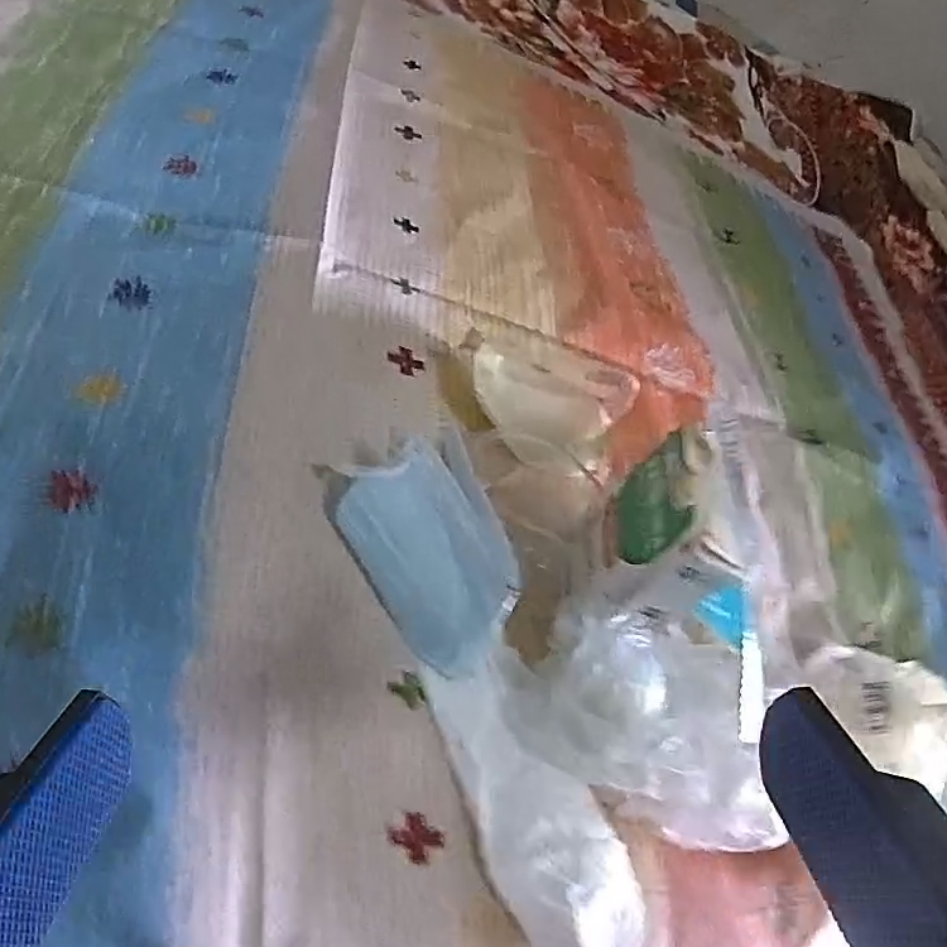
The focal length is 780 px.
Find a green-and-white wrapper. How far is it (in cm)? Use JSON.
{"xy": [655, 498], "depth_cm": 31.2}
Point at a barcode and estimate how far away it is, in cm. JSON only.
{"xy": [881, 708], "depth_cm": 35.4}
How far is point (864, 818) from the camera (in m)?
0.078
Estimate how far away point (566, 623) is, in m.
0.297
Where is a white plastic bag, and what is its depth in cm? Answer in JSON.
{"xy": [547, 864], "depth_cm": 25.5}
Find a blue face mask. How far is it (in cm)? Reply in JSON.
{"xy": [421, 556], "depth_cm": 29.0}
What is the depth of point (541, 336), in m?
0.459
